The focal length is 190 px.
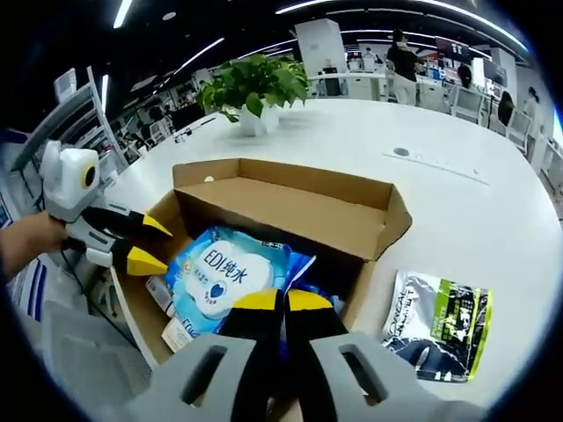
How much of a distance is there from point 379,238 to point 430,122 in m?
0.667

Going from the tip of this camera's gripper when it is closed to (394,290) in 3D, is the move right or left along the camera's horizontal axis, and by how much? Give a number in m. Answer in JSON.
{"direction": "right", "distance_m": 0.113}

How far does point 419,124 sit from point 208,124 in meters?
1.195

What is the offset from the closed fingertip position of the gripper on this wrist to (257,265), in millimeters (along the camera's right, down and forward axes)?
(-32, -6, 22)

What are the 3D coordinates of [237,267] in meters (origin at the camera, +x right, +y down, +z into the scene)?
(-0.041, 0.054, 0.158)

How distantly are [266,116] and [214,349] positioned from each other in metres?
0.634

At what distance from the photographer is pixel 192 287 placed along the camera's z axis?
160 millimetres

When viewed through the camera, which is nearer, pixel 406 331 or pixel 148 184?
pixel 406 331

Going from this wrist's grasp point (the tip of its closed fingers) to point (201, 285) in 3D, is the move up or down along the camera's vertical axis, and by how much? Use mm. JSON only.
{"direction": "down", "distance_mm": 21}

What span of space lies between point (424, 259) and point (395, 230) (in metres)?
0.122

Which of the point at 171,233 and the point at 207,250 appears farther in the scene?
the point at 171,233

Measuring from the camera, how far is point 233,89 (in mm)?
448

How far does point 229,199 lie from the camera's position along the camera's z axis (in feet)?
0.743

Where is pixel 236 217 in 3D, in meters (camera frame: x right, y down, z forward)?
(-0.047, 0.010, 0.186)

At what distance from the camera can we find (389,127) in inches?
18.46

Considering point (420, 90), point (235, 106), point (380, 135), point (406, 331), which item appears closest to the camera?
point (406, 331)

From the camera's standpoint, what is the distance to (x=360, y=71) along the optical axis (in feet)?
12.092

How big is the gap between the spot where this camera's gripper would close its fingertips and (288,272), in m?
0.013

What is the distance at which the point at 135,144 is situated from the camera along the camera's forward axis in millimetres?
3663

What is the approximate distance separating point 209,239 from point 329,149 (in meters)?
0.347

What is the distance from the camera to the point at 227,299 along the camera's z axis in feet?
0.441

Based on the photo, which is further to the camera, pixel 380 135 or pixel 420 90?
pixel 420 90

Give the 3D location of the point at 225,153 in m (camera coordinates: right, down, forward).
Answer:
(-0.183, -0.175, 0.562)

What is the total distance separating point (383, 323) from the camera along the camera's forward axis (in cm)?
14.2

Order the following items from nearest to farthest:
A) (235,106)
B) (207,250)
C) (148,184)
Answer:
(207,250)
(235,106)
(148,184)

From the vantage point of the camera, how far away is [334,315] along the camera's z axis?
74mm

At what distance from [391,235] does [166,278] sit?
0.788ft
